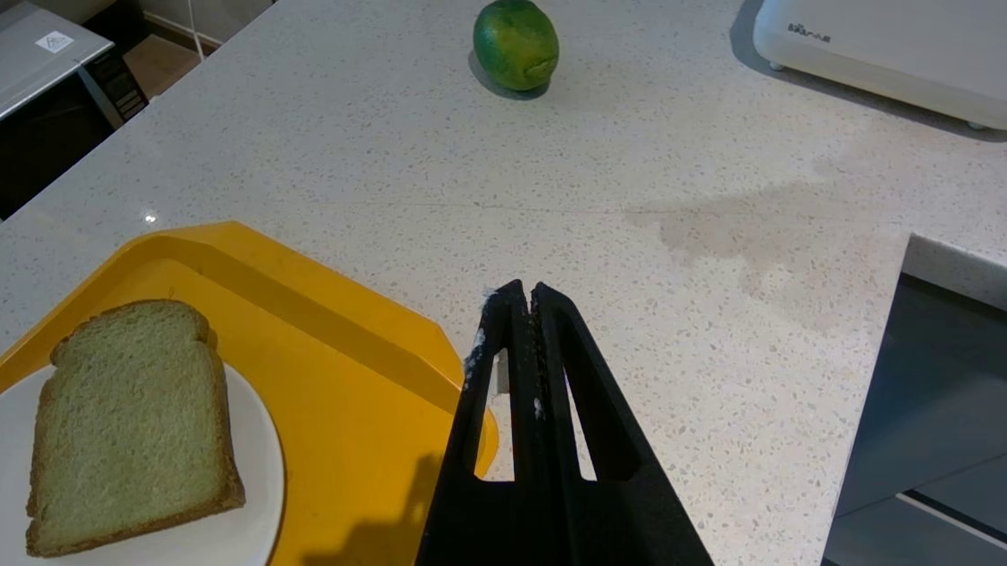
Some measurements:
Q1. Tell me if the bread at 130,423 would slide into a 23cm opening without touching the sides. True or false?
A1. true

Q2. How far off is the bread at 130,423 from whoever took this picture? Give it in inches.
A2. 12.9

